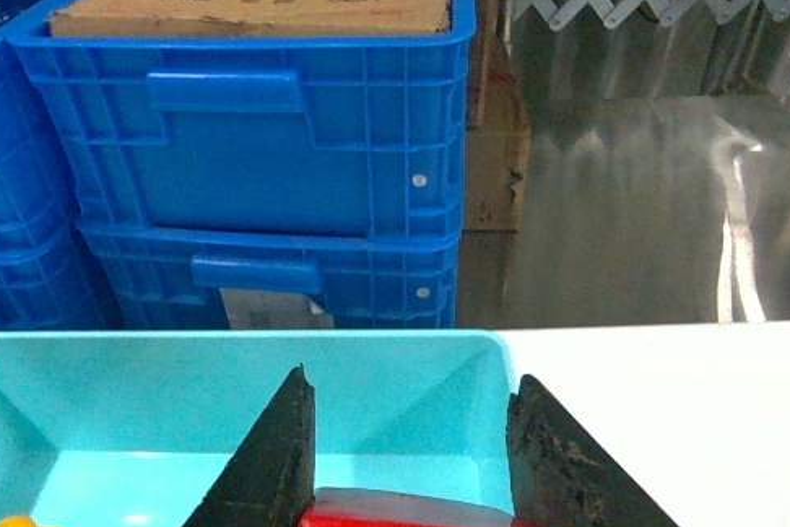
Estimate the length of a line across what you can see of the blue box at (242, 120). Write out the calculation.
True span ≈ 30.3 cm
Opposite edges: (70, 160), (467, 70)
Span in the image = √((467 - 70)² + (160 - 70)²) = 407 px
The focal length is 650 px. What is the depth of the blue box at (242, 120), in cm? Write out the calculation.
Distance from the camera = focal length · true span / span in the image = 650 · 30.3 / 407 = 48.4 cm
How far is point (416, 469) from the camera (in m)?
0.39
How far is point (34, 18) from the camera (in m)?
0.48
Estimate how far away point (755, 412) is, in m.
0.43
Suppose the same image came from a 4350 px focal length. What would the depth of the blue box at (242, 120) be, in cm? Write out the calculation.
Distance from the camera = focal length · true span / span in the image = 4350 · 30.3 / 407 = 323.8 cm
